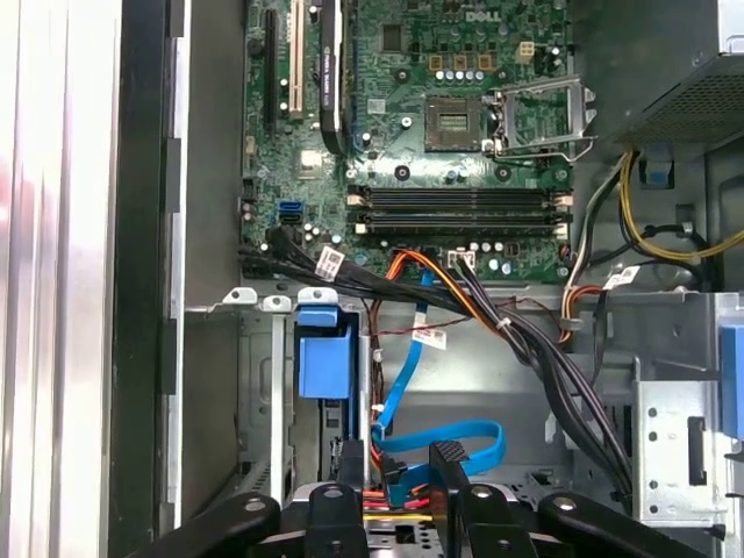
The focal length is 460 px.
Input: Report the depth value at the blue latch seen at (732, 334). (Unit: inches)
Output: roughly 7.3 inches
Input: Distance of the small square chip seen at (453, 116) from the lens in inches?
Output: roughly 13.6 inches
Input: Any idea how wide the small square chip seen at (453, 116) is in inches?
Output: roughly 1.6 inches
